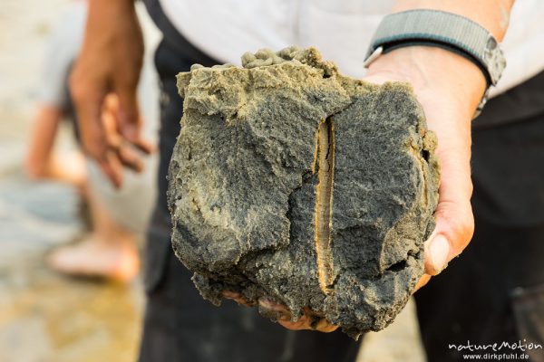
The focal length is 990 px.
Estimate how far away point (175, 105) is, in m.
0.662
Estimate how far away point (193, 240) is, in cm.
50.9
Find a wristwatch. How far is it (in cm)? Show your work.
Position in the image: (442, 38)
Edges: (379, 25), (502, 56)
Apparent span = √((502 - 379)² + (56 - 25)²) = 127 px
True span ≈ 6.8 cm
Distance = focal length · true span / apparent span = 990 · 6.8 / 127 = 53.0 cm
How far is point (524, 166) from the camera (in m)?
0.647
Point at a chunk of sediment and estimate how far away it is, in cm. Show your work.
Position in the image: (304, 186)
Edges: (179, 75), (412, 290)
Apparent span = √((412 - 179)² + (290 - 75)²) = 317 px
True span ≈ 16.5 cm
Distance = focal length · true span / apparent span = 990 · 16.5 / 317 = 51.5 cm
